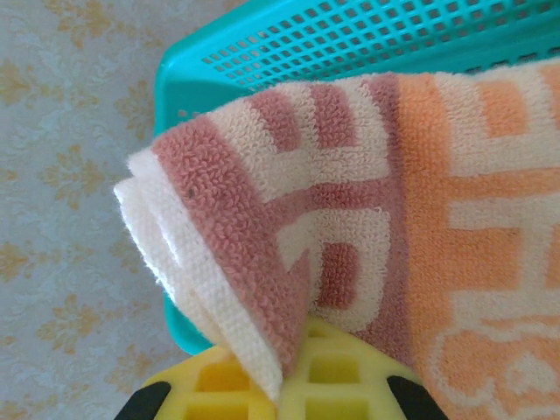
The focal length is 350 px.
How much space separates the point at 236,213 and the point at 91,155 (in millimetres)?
306

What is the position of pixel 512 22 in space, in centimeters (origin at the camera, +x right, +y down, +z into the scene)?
(14.6, -11.6, 21.1)

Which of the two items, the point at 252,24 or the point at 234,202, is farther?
the point at 252,24

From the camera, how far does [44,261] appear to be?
0.301 meters

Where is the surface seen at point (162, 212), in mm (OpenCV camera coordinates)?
(-21, 0, 64)

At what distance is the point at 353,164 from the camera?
89 mm

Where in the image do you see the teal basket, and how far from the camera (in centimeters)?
(350,45), 24.9 centimeters

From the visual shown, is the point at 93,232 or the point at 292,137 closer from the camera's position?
the point at 292,137

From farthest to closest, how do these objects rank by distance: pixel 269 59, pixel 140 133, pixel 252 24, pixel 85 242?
pixel 140 133
pixel 85 242
pixel 269 59
pixel 252 24

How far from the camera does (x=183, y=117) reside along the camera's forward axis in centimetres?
31.4

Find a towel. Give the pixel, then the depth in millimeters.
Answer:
(350,201), 91 millimeters

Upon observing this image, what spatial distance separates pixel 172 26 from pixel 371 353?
0.389 meters

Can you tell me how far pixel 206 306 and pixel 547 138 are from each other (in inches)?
3.91

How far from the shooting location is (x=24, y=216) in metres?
0.285

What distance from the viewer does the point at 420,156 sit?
0.094 meters

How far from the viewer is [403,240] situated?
100 millimetres

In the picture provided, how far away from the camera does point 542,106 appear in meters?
0.092

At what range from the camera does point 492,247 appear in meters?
0.102

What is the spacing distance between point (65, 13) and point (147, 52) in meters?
0.076
